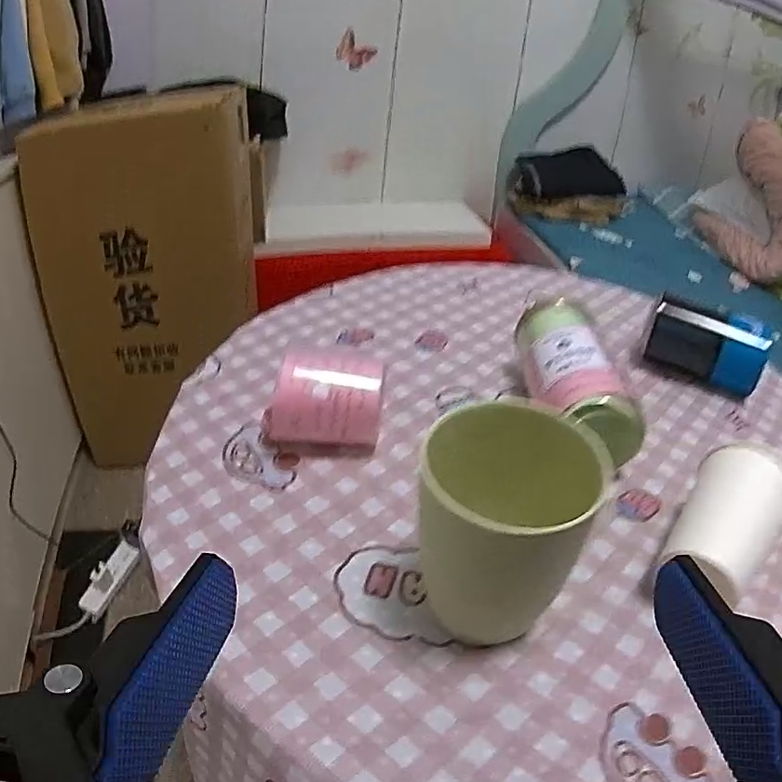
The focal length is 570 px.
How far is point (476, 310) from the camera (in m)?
0.556
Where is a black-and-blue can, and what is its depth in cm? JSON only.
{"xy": [706, 357], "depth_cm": 46.1}
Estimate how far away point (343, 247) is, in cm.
148.8
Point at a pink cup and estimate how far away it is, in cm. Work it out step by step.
Pixel: (328, 400)
Edge pixels: (274, 393), (382, 400)
Size in the image = sqrt((382 - 274)^2 + (400 - 393)^2) = 108 px
Real size ≈ 6.8 cm
Distance from the camera = focal length * real size / size in the image = 570 * 6.8 / 108 = 35.9 cm
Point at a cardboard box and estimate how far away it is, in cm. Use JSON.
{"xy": [146, 269], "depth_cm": 100.5}
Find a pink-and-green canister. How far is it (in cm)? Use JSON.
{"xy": [574, 372], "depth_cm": 36.4}
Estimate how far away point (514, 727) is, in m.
0.237
